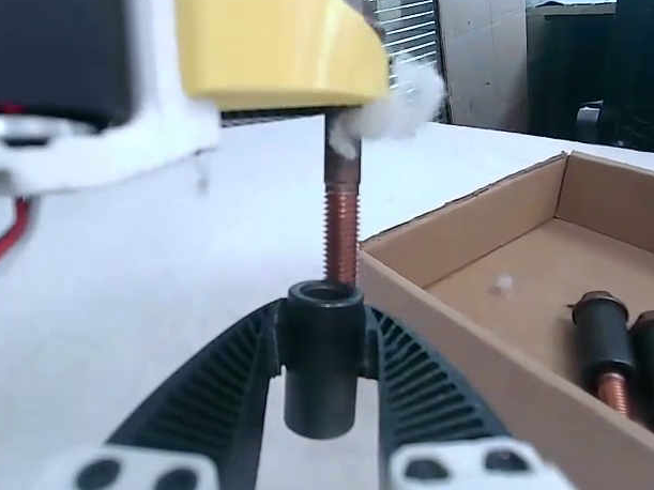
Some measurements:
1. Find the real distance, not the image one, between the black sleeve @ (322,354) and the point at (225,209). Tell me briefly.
Around 280 mm, point to point.
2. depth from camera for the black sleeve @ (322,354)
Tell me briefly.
Its depth is about 113 mm.
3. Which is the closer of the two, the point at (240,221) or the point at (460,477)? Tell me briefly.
It's the point at (460,477).
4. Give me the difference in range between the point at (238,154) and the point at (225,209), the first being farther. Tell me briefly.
That's about 101 mm.
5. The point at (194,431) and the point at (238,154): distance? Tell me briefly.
My estimate is 418 mm.
